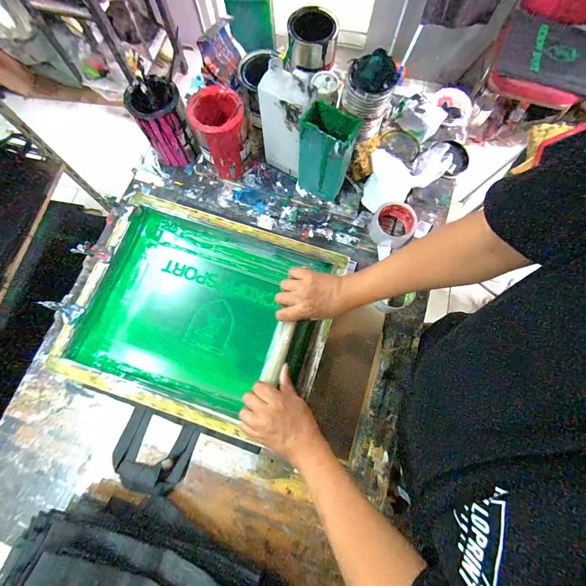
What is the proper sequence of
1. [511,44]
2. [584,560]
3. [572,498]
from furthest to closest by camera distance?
[511,44]
[572,498]
[584,560]

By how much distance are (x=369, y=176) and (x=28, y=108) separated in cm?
236.1

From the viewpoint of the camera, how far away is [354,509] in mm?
362

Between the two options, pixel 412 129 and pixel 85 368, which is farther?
pixel 412 129

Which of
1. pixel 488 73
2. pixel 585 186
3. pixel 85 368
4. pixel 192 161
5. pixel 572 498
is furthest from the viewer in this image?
pixel 488 73

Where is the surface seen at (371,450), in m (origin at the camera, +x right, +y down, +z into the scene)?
(0.150, 0.303, 0.541)

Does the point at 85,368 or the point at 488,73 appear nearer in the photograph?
the point at 85,368

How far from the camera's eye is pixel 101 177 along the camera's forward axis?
7.095 feet

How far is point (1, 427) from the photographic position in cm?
55.3

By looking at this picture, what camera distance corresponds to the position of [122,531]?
1.473 feet

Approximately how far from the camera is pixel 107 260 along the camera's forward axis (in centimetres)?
58.8

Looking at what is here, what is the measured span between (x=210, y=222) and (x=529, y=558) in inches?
28.04

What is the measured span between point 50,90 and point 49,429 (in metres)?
2.163

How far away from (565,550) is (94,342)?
77.2cm

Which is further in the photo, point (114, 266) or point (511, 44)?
point (511, 44)

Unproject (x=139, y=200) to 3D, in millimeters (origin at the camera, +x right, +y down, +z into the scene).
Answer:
(-341, -205, 626)

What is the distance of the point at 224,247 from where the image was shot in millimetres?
642

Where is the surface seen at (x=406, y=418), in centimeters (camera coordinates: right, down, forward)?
(21.7, 24.1, 54.0)

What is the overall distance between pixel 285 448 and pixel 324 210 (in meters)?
0.493

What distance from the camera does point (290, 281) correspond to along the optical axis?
496mm

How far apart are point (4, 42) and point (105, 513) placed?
2.292 m

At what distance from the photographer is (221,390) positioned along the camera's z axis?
564 millimetres

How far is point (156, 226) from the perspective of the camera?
25.58 inches
